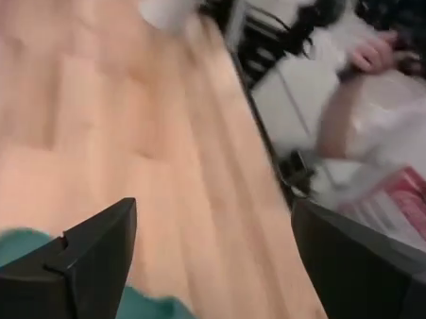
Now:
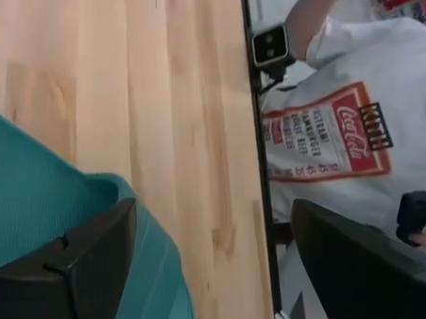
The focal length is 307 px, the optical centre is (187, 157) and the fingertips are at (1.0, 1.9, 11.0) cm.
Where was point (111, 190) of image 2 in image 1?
[170, 308]
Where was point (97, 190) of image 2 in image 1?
[162, 310]
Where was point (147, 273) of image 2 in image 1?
out of view
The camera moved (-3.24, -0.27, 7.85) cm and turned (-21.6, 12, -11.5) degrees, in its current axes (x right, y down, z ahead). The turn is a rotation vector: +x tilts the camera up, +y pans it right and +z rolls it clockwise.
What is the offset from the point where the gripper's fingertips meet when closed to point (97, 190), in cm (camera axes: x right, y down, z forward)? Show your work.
Same point in image 1: (162, 310)
Lens distortion: small, but the shift is too small to rely on once the turn is undone
Depth ≈ 17.9 cm
Right of the camera = (x − centre x) × depth ÷ focal length = (97 − 187) × 17.9 ÷ 307 = -5.2 cm
Down from the camera = (y − centre y) × depth ÷ focal length = (190 − 157) × 17.9 ÷ 307 = 1.9 cm
Offset = (right, down, depth) − fingertips = (-5.2, 1.9, 17.9) − (1.0, 1.9, 11.0) = (-6.2, 0.0, 6.9) cm
Is that point where the fingertips would close? no
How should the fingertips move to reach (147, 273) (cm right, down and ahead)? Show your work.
Same point in image 1: out of view, so can't triangulate
Depth ≈ 16.7 cm
Right of the camera = (x − centre x) × depth ÷ focal length = (147 − 187) × 16.7 ÷ 307 = -2.2 cm
Down from the camera = (y − centre y) × depth ÷ focal length = (273 − 157) × 16.7 ÷ 307 = 6.3 cm
Offset = (right, down, depth) − fingertips = (-2.2, 6.3, 16.7) − (1.0, 1.9, 11.0) = (-3.2, 4.4, 5.7) cm
Is that point where the fingertips would close? no
